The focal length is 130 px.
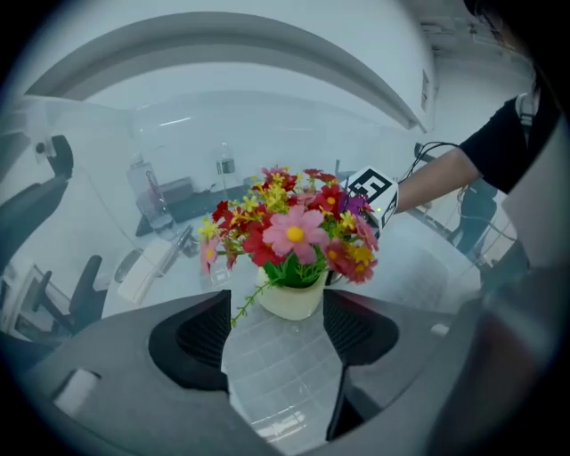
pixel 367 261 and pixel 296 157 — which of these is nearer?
pixel 367 261

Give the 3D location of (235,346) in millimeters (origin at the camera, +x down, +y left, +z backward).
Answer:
(177, 67, -149)

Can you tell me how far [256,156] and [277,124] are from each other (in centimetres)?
20.6

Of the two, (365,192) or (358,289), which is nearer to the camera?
(365,192)

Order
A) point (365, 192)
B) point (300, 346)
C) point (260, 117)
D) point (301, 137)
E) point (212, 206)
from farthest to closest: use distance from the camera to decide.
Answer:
1. point (301, 137)
2. point (260, 117)
3. point (212, 206)
4. point (365, 192)
5. point (300, 346)

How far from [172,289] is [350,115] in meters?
1.293

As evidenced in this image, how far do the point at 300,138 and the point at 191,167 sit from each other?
61.4cm

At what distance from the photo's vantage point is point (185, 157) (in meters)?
0.502

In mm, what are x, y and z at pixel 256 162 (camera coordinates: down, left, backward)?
(-337, 139, -680)

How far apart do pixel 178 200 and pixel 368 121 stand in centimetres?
143.7

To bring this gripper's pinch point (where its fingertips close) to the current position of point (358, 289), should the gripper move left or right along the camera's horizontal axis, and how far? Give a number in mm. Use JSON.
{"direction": "right", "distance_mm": 149}

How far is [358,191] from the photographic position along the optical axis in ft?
0.656

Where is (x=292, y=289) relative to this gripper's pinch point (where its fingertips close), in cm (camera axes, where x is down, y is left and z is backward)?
(2.0, -0.4, -3.6)

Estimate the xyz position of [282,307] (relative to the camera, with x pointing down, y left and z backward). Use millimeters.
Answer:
(114, -1, -169)

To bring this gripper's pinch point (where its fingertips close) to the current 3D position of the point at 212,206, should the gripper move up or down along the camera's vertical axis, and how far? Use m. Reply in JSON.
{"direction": "up", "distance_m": 0.120}

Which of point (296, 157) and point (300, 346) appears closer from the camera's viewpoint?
point (300, 346)

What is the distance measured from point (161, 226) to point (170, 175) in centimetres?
40.2

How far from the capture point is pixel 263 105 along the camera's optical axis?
0.524 metres

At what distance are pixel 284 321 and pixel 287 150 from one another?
795 millimetres

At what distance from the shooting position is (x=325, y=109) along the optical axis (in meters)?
0.660

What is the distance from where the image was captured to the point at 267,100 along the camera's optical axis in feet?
1.691

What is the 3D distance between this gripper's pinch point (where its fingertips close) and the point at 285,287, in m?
0.043

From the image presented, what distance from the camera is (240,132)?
1.823 feet

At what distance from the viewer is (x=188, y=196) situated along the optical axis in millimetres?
492

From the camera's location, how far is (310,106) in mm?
618

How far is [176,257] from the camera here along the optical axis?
27.4 cm

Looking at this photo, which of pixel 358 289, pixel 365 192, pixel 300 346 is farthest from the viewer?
pixel 358 289
